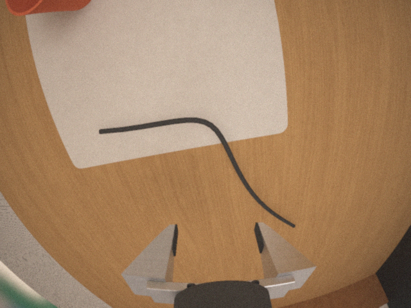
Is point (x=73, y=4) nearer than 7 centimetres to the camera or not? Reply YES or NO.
NO.
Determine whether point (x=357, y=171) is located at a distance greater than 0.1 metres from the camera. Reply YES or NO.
YES.
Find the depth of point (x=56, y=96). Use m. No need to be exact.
Approximately 0.22 metres.
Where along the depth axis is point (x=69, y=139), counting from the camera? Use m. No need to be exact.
Approximately 0.25 metres.
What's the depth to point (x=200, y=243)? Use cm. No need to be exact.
Approximately 36 centimetres.
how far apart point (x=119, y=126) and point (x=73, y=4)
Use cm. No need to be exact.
Approximately 16 centimetres.
